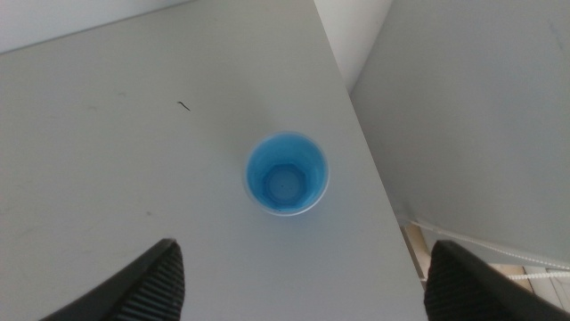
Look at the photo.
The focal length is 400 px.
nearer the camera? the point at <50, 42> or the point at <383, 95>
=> the point at <50, 42>
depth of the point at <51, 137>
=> 17 inches
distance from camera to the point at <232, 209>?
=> 16 inches
